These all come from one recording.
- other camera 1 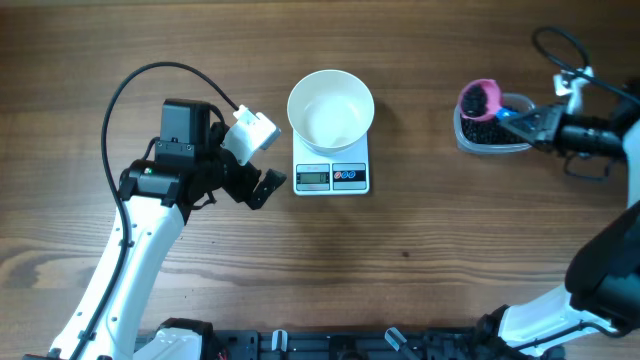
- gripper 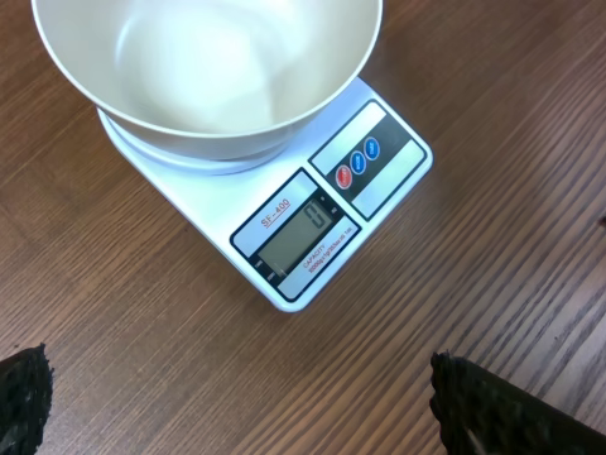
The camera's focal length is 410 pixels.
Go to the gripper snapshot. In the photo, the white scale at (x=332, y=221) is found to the right of the gripper.
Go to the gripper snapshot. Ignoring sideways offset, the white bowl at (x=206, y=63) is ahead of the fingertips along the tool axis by 8 inches.
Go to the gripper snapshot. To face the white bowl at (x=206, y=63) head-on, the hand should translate 1 inch to the left and 2 inches up.
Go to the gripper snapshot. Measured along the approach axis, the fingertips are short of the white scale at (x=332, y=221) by 6 inches.
